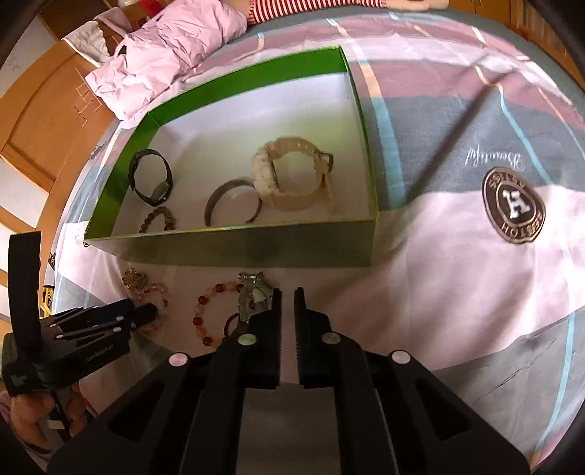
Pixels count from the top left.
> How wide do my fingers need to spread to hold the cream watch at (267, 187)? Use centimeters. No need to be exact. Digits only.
6
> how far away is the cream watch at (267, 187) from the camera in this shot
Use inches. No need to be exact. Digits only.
6
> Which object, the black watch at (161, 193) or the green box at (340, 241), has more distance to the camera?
black watch
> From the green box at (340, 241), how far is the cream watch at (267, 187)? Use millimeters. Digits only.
76
